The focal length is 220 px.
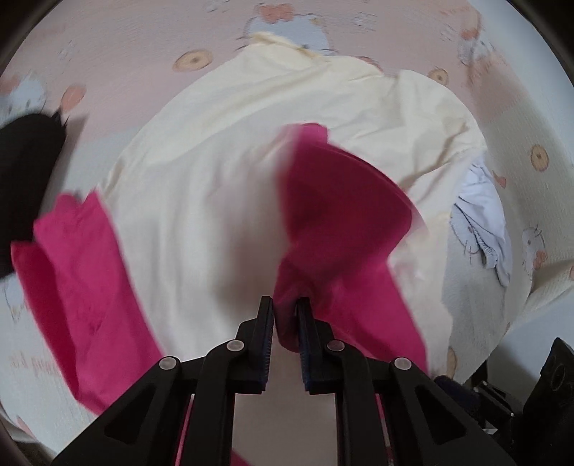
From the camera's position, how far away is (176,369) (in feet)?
0.206

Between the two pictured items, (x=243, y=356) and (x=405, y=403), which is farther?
(x=243, y=356)

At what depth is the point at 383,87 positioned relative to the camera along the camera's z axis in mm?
226

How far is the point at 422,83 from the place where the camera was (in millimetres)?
212

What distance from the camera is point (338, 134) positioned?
20.9 centimetres

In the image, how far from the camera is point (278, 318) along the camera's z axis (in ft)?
0.380

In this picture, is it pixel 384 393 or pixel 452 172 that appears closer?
pixel 384 393

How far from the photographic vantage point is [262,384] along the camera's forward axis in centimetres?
6.5

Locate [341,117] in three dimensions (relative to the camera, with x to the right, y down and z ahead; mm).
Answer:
(66, -142, 218)

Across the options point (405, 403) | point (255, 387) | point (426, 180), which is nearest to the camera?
point (405, 403)

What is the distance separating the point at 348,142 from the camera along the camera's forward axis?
8.17 inches

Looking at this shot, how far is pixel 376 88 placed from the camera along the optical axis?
22.8 centimetres

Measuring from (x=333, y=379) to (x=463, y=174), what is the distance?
269mm

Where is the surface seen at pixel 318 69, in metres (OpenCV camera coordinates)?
(0.046, -0.227, 0.224)

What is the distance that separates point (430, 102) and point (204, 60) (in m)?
0.326

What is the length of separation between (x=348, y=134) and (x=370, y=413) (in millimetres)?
237
